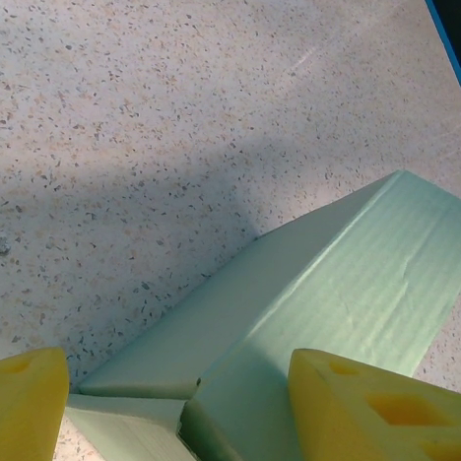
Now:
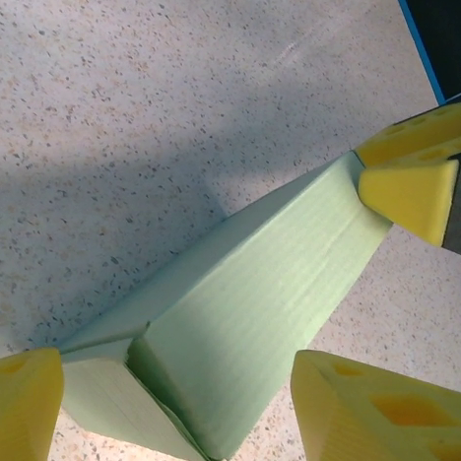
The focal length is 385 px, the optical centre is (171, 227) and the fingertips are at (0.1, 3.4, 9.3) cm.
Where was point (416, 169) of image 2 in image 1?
out of view
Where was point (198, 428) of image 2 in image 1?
out of view
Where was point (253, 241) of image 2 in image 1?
[307, 276]
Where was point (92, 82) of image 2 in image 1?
[119, 97]
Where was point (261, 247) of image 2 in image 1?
[318, 281]
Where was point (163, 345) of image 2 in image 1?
[216, 405]
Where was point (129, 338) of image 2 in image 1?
[180, 400]
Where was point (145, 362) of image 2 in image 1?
[198, 429]
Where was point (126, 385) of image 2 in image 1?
[176, 453]
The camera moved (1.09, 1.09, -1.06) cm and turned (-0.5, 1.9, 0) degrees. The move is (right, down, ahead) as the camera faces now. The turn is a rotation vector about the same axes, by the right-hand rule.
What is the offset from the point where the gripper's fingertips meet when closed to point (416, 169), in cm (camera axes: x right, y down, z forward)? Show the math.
Same point in image 1: out of view, so can't triangulate
Depth ≈ 14.8 cm
Right of the camera = (x − centre x) × depth ÷ focal length = (416 − 171) × 14.8 ÷ 385 = 9.4 cm
Down from the camera = (y − centre y) × depth ÷ focal length = (169 − 227) × 14.8 ÷ 385 = -2.2 cm
From the fingertips = (right, down, depth) − fingertips = (9.4, -2.2, 14.8) − (0.1, 3.4, 9.3) = (9.3, -5.6, 5.5) cm
Would closing now pinch that exact spot? no
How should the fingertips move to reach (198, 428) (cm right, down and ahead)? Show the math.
Same point in image 1: out of view, so can't triangulate
Depth ≈ 9.4 cm
Right of the camera = (x − centre x) × depth ÷ focal length = (198 − 171) × 9.4 ÷ 385 = 0.7 cm
Down from the camera = (y − centre y) × depth ÷ focal length = (428 − 227) × 9.4 ÷ 385 = 4.9 cm
From the fingertips = (right, down, depth) − fingertips = (0.7, 4.9, 9.4) − (0.1, 3.4, 9.3) = (0.6, 1.5, 0.1) cm
Would closing now pinch that exact spot? maybe
